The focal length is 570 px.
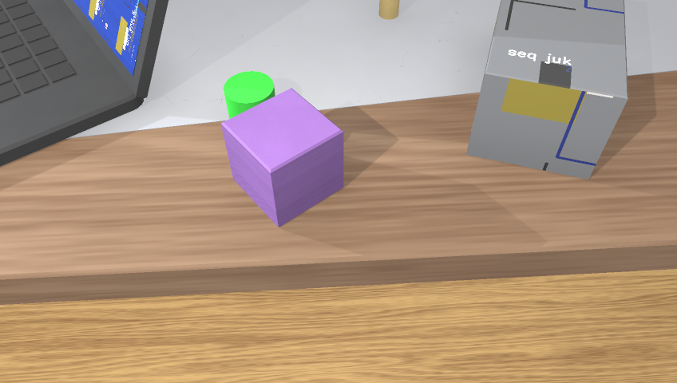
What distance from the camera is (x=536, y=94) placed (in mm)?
306

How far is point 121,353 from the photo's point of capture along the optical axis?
0.991 meters

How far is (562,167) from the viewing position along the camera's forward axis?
0.337 metres

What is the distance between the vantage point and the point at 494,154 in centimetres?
34.6

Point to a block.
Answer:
(285,155)

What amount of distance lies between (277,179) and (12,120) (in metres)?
0.194

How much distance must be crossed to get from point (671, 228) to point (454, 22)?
0.225 metres

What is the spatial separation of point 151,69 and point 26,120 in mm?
84

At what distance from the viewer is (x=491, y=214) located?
32.4 cm

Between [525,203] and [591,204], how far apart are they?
0.038 m

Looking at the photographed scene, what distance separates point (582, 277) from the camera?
1083 mm

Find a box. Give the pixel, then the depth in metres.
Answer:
(552,84), 0.299 metres

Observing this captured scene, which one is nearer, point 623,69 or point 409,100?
point 623,69

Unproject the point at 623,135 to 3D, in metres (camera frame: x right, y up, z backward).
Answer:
(0.184, 0.036, -0.365)

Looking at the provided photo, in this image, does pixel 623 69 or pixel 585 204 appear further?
pixel 585 204

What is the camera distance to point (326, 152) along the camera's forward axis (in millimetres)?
304

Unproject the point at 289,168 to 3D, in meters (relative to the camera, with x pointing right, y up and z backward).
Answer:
(-0.025, 0.012, -0.291)

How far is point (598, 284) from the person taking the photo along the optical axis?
107.3 centimetres

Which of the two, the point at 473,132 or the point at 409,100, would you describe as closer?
the point at 473,132
